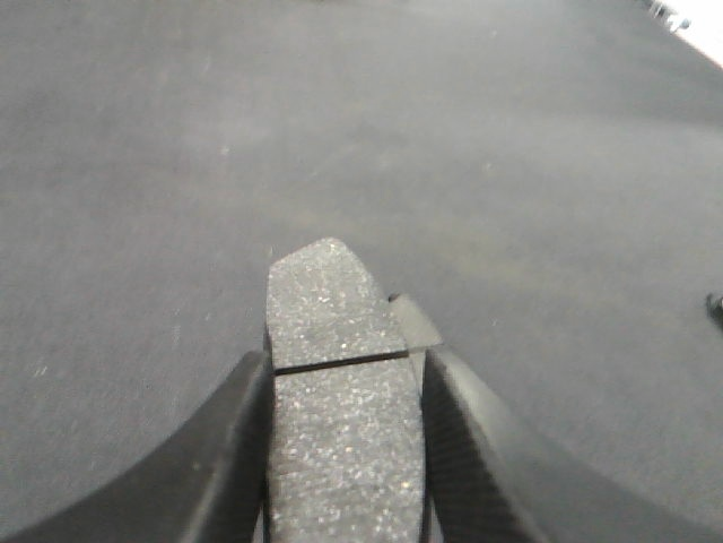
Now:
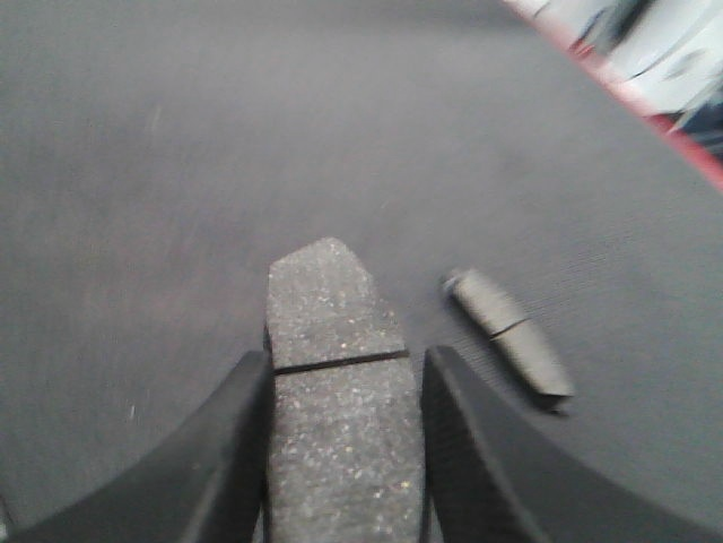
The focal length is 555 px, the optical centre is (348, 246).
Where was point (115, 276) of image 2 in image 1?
[475, 243]
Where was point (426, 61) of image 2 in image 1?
[684, 148]
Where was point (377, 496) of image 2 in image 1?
moved
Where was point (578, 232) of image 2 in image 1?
out of view
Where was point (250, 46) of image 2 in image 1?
[542, 126]
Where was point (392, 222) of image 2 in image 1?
[661, 249]
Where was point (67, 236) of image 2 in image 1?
[445, 218]
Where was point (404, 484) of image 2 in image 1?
moved
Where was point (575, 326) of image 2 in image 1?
out of view
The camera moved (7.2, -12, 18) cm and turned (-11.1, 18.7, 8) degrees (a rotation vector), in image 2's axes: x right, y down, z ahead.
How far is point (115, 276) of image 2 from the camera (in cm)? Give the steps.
Match in image 1: (475, 243)
Lens distortion: small
With the camera's turn undone = (475, 243) rotated by (11.1, -18.7, -8) degrees = (283, 129)
Disparity in x = 283 - 115 = 168 px
Pixels from centre = 283 - 348 = -65 px
Depth = (focal length * move right - pixels from centre * move ahead) / disparity = (555 * 7.2 - (-65) * 18) / 168 = (3996 - (-1170)) / 168 = 5166 / 168 = 30.8 cm
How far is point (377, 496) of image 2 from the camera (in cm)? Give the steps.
Match in image 1: it moved, so can't triangulate
Depth: about 10.4 cm
